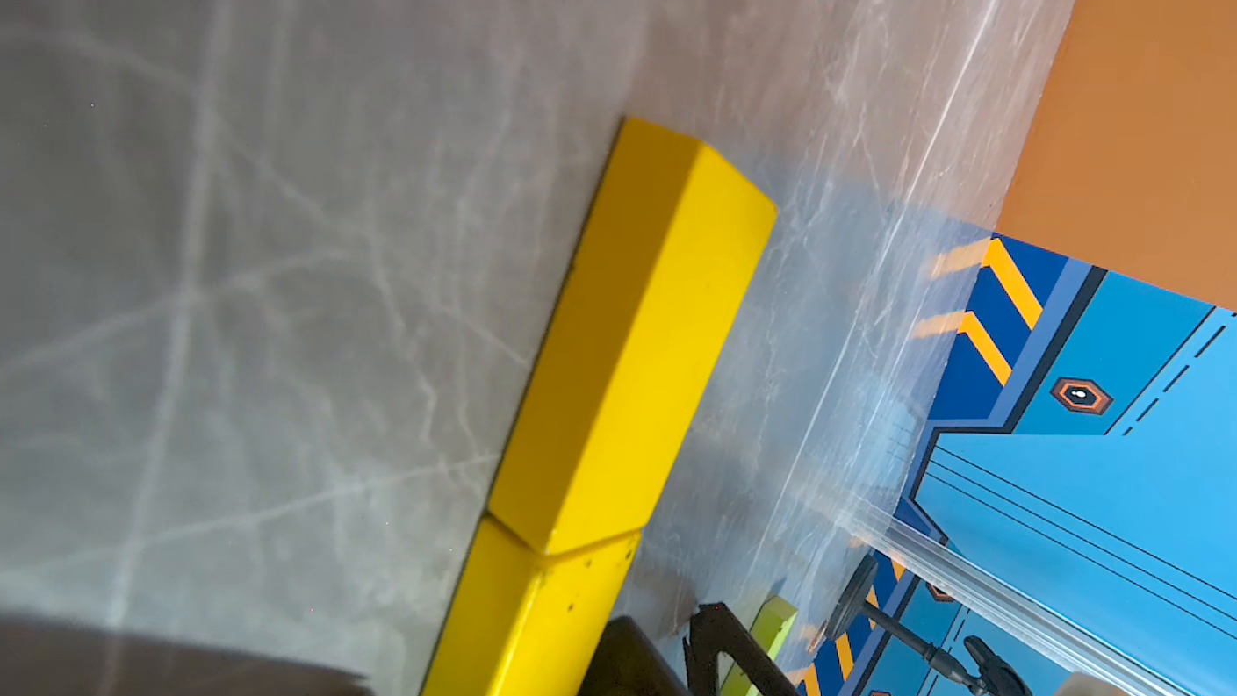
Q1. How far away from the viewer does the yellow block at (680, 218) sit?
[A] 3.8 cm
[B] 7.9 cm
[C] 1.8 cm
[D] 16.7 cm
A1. B

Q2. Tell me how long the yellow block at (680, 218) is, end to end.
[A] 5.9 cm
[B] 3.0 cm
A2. A

